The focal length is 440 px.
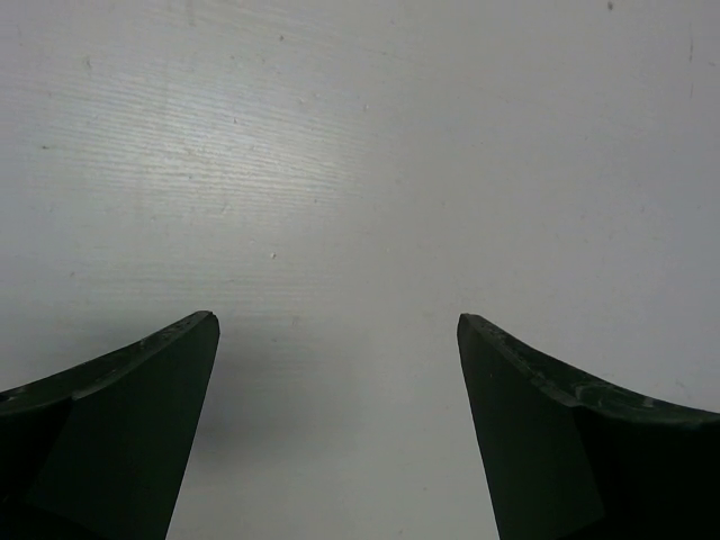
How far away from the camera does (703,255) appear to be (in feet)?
1.475

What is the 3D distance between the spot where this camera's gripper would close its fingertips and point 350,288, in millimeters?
160

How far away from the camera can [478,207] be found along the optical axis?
34.3 centimetres

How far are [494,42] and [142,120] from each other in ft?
0.857

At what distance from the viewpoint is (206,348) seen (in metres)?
0.141

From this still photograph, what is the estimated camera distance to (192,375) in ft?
0.424

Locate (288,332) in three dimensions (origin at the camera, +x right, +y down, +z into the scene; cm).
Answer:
(-4.2, 3.9, 29.5)

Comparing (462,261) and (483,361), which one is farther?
(462,261)

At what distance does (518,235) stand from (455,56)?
147 millimetres

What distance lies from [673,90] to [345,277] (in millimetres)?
371

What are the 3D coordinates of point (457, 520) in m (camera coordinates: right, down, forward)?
(0.087, 0.202, 0.360)

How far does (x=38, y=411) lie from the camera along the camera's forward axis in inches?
2.69

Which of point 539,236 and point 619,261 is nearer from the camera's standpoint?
point 539,236

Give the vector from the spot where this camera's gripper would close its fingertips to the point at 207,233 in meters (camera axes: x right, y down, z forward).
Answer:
(-0.083, -0.042, 0.122)

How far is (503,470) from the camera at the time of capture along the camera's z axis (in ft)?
0.346

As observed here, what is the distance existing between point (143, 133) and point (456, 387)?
11.11 inches

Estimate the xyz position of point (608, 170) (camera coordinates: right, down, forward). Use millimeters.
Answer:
(229, -93, 391)

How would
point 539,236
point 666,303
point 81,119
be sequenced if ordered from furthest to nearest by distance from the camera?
point 666,303 → point 539,236 → point 81,119

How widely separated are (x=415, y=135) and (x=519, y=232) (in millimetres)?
119

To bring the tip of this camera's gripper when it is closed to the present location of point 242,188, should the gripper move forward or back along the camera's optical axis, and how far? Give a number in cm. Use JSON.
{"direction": "forward", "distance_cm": 12.7}

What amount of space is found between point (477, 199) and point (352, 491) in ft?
0.781

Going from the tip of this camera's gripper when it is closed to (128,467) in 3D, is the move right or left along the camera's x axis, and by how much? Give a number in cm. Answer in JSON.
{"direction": "left", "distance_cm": 4.2}

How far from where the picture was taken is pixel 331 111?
29.4 cm

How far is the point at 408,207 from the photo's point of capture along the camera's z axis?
321 millimetres

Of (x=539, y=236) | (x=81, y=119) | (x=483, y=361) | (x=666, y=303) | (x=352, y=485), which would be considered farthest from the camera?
(x=666, y=303)

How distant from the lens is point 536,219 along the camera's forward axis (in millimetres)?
365

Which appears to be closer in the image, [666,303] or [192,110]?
[192,110]
